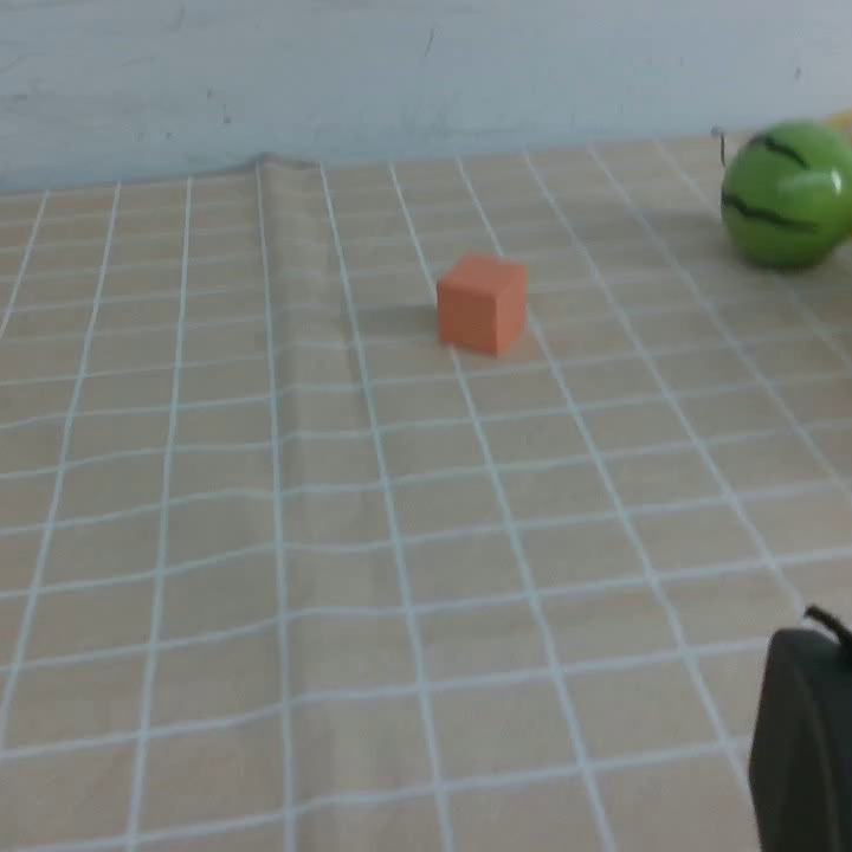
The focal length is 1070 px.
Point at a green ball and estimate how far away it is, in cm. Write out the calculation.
Pixel: (796, 185)
Opposite edges: (792, 122), (792, 269)
Span in pixels = 269 − 122 = 147 px
Physical span ≈ 7.9 cm
Depth = focal length × physical span / span in pixels = 1070 × 7.9 / 147 = 57.5 cm
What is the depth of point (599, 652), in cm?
38.5
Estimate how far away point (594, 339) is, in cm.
55.9
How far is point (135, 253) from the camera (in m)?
0.67
